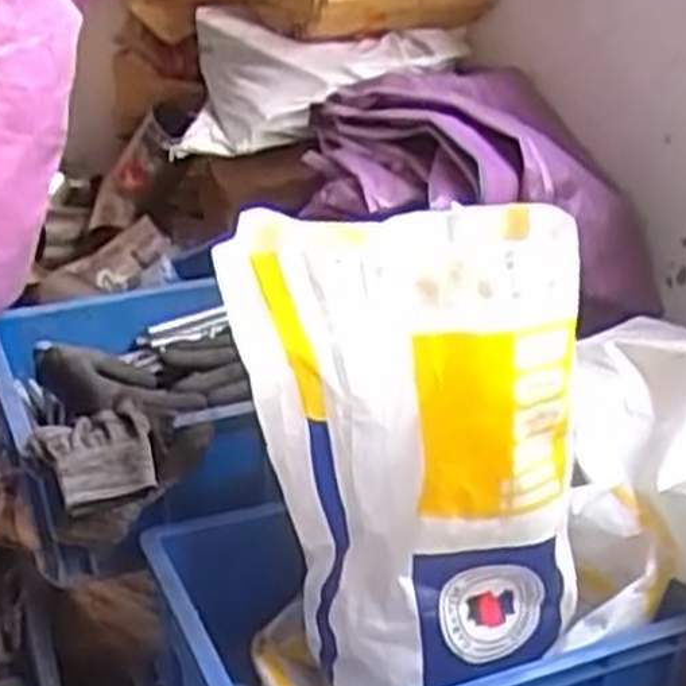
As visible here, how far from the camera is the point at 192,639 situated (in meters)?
0.778

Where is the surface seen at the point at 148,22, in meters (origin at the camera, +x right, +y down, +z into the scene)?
(-0.266, -0.440, 1.552)

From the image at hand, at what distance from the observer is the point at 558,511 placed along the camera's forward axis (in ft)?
2.575

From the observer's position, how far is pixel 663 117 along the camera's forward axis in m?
1.265

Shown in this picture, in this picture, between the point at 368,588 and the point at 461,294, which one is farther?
the point at 368,588

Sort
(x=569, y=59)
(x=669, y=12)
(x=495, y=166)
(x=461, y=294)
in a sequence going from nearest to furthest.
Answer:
1. (x=461, y=294)
2. (x=495, y=166)
3. (x=669, y=12)
4. (x=569, y=59)

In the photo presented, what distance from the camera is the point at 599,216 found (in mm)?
1165

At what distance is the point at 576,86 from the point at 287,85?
1.192 feet

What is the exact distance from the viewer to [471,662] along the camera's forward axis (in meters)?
0.800

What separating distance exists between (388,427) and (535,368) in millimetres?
114

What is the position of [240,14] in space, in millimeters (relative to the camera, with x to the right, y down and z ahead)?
(-133, -431, 1479)

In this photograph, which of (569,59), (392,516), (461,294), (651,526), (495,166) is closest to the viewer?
(461,294)

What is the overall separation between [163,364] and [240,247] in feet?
1.033

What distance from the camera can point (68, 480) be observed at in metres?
0.813

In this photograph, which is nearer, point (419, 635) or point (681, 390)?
point (419, 635)

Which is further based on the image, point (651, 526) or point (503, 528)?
point (651, 526)

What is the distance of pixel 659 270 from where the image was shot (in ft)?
4.156

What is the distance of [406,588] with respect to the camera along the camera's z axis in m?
0.795

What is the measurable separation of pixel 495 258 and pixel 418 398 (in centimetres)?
11.2

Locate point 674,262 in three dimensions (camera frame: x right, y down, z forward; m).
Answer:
(0.388, -0.094, 1.249)

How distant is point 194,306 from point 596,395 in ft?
1.375

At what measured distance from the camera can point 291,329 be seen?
2.475 ft

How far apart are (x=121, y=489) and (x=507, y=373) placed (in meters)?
0.307
